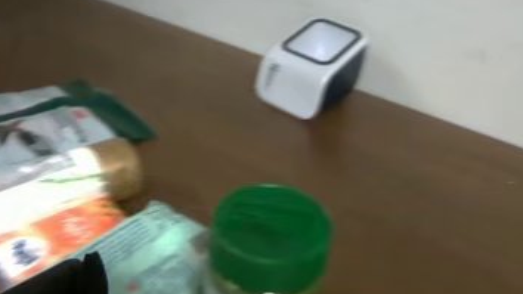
In the horizontal range covered by the teal packet @ <154, 248> and the green-lidded jar, is the teal packet @ <154, 248> at the left or right end?
(A) left
(B) right
-> A
Which way should I slide the crop box to centre the teal packet @ <154, 248>, left or right?
(A) right
(B) left
-> B
